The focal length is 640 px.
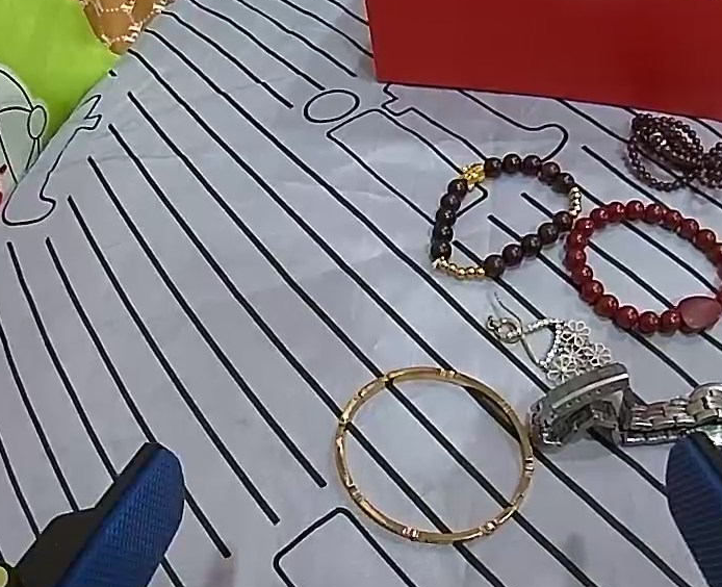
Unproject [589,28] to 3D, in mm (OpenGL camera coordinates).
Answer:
(96, 113, -244)

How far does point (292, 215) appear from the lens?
0.257 meters

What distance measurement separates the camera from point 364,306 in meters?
0.228

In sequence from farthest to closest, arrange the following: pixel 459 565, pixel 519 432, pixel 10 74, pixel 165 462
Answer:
pixel 10 74
pixel 519 432
pixel 459 565
pixel 165 462

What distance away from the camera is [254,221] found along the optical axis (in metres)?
0.259

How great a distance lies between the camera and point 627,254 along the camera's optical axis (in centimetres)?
22.3

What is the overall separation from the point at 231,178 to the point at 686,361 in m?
0.199

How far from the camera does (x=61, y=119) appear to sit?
33.7 cm

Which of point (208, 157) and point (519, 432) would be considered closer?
point (519, 432)

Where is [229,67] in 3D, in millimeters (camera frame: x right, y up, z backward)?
(-73, 122, -328)

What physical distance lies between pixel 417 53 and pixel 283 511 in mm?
205

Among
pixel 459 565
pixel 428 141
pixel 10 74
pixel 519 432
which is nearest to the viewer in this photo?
pixel 459 565

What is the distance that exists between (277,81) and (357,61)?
0.043 m

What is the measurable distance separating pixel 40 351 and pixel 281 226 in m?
0.112

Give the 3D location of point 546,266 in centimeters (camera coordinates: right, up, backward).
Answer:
(6.7, 0.9, -22.5)

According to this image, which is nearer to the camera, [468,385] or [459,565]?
[459,565]

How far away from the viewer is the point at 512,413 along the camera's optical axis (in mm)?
192

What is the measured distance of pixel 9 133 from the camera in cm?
30.4

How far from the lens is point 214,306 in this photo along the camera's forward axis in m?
0.237

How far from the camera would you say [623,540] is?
0.537ft

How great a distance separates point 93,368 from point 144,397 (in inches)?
1.09

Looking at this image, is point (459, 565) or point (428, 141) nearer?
point (459, 565)

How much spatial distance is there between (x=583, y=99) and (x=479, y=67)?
5.1 centimetres
